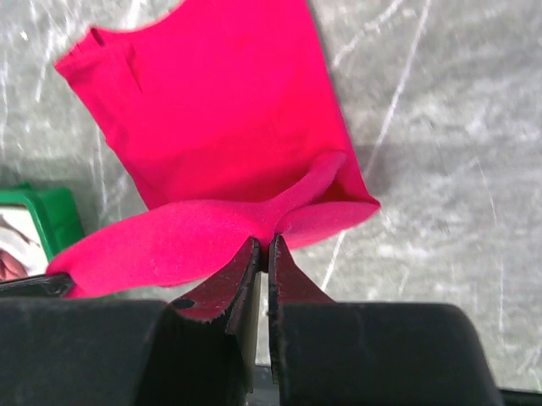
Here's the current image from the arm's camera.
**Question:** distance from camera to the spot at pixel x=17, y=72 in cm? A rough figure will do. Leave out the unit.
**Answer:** 36

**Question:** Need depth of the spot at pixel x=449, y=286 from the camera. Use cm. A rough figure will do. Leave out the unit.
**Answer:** 34

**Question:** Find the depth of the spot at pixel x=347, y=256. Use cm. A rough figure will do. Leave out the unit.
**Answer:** 35

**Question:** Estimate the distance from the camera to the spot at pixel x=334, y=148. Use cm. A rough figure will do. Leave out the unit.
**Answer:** 31

